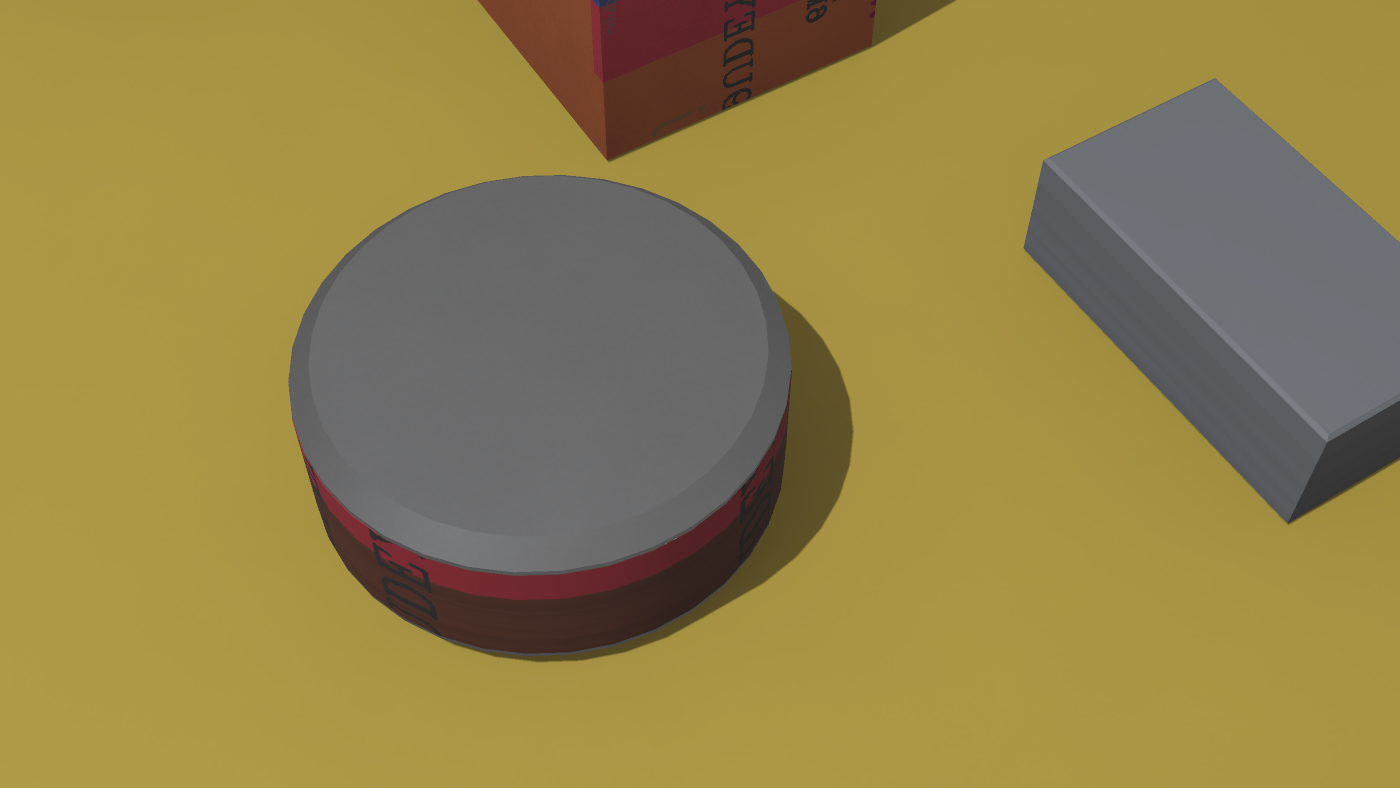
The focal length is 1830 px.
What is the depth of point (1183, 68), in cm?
39.9
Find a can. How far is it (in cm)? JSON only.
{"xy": [543, 412], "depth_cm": 29.9}
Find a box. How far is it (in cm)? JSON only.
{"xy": [1234, 289], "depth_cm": 32.6}
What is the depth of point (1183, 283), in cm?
32.7
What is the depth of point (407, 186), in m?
0.376
